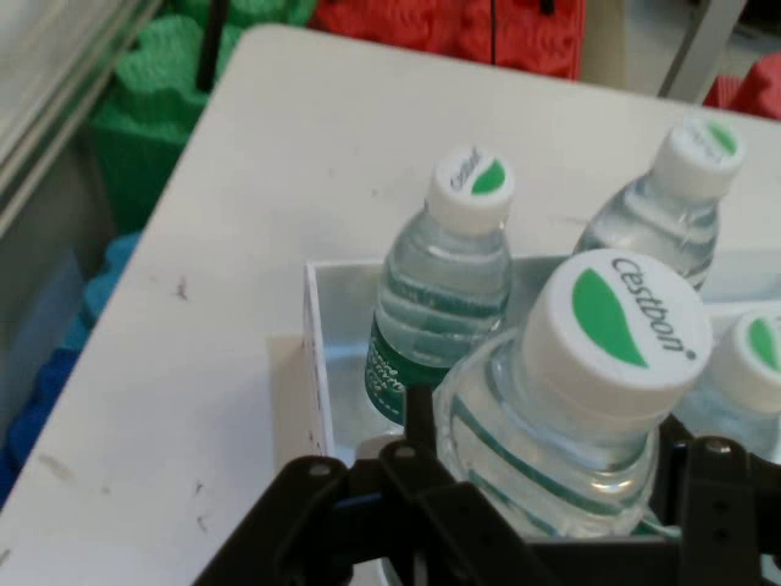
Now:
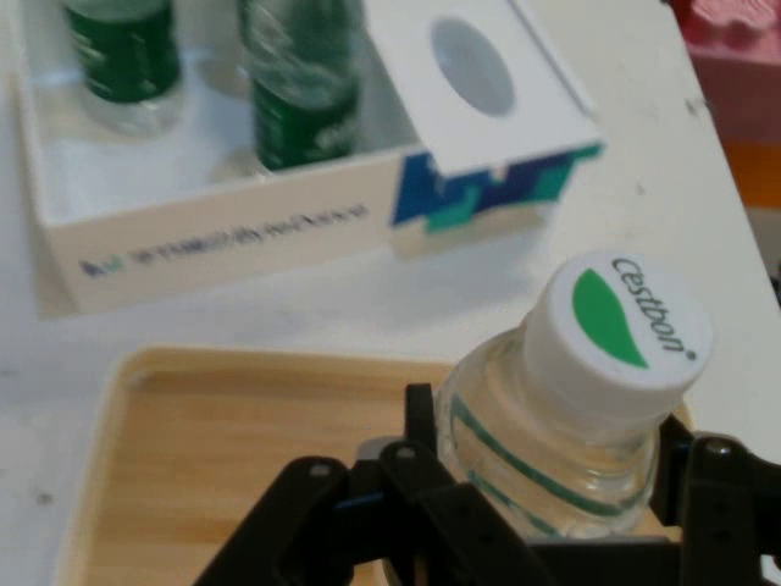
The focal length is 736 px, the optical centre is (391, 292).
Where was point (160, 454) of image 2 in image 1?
out of view
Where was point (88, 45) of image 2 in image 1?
[396, 377]
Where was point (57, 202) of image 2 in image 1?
hidden
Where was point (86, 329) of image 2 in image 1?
out of view
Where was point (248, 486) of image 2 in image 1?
out of view
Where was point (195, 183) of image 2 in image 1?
hidden
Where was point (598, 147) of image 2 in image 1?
out of view
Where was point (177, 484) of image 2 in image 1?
out of view
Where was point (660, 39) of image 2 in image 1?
out of view
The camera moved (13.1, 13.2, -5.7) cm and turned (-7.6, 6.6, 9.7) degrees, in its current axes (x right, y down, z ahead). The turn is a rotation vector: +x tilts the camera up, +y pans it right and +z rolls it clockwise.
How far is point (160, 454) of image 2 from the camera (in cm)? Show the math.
Same point in image 1: out of view, so can't triangulate
Estimated depth ≈ 36.7 cm
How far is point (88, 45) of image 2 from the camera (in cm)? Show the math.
Same point in image 1: (396, 377)
Lens distortion: small
Without the rotation = (396, 377) rotated by (7.6, -6.6, -9.7) degrees = (317, 285)
Shift in y = 285 − 45 = 240 px
Pixels from centre = 285 − 292 = -7 px
Depth = (focal length × move down − pixels from centre × move ahead) / shift = (736 × 13.2 − (-7) × (-5.7)) / 240 = (9715.2 − 39.9) / 240 = 9675.3 / 240 = 40.3 cm
